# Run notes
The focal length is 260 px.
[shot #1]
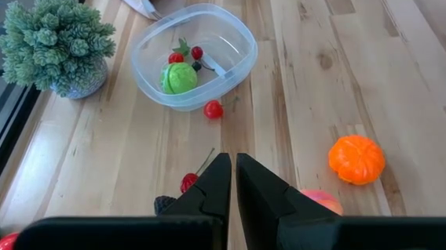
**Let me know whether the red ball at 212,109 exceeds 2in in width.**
No

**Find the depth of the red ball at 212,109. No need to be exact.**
13in

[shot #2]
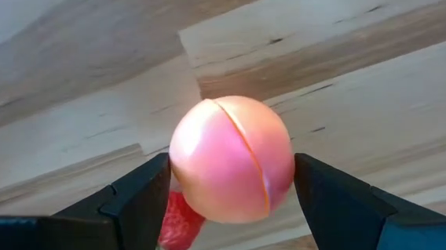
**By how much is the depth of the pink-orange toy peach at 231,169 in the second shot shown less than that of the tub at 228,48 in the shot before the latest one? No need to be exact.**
13in

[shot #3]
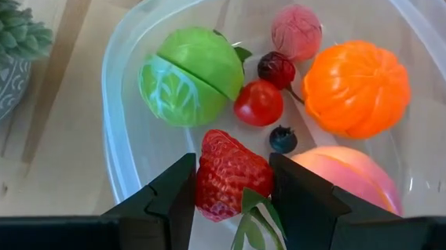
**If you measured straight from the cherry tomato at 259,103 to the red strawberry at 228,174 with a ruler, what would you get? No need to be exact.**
2in

